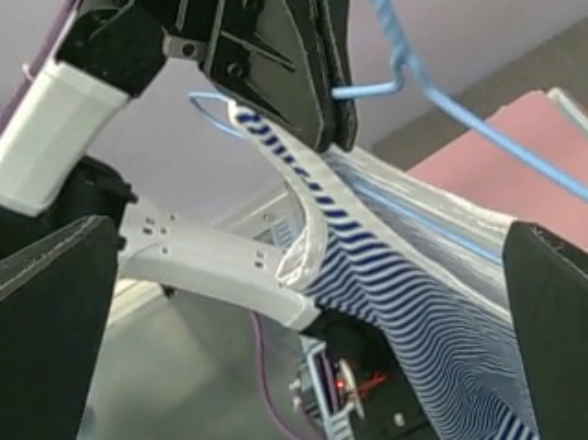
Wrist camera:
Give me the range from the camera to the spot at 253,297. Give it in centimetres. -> Roughly 66.7cm
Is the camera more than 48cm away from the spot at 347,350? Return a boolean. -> True
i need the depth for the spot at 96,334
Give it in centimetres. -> Roughly 14.4cm
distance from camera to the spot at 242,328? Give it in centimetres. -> Roughly 92.1cm
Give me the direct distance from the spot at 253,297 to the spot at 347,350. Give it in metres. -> Roughly 0.116m
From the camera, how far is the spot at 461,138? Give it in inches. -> Roughly 34.1in
